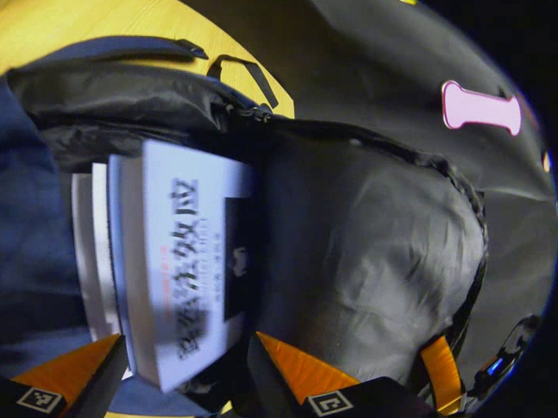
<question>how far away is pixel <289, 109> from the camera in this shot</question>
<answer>Roughly 0.488 metres.</answer>
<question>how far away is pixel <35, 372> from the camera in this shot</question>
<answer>Roughly 0.039 metres.</answer>
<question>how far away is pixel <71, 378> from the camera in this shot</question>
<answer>Roughly 0.047 metres.</answer>
